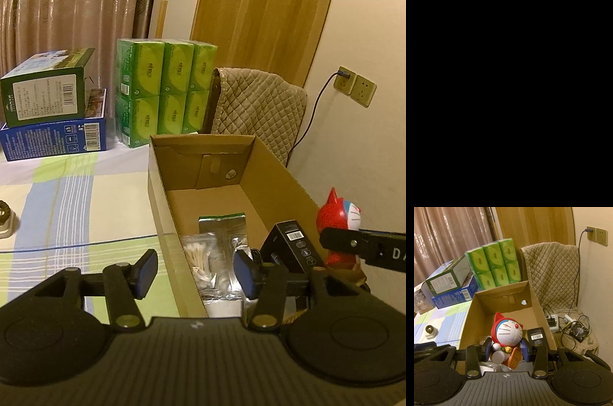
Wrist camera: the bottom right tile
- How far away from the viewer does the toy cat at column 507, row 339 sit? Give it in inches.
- 5.0 inches
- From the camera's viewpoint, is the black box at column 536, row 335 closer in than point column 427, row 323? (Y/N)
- Y
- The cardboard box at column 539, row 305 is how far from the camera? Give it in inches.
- 11.9 inches
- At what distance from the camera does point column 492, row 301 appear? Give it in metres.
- 0.448 metres
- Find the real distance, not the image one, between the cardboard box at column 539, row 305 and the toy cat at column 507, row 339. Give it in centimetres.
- 19.7 centimetres
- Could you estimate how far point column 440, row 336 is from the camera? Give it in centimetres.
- 44.9 centimetres
